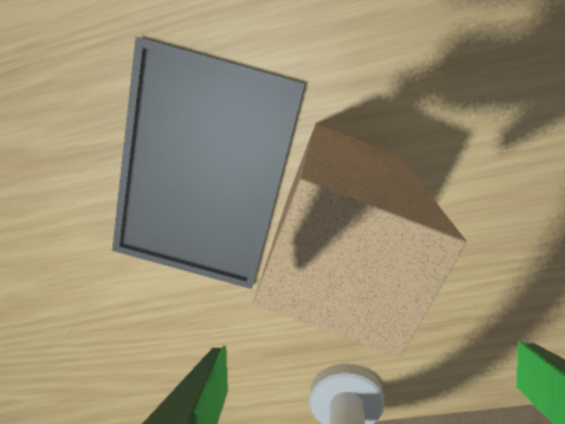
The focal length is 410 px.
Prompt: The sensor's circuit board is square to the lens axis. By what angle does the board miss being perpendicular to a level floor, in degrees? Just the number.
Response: 70

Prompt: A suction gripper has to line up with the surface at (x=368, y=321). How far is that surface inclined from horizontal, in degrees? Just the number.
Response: 0

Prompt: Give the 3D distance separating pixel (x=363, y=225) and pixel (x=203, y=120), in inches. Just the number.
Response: 10.1

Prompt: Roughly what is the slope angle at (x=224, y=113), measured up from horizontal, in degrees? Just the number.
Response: 0

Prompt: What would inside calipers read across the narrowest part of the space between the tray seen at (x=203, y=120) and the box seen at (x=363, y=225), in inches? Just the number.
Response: 0.5

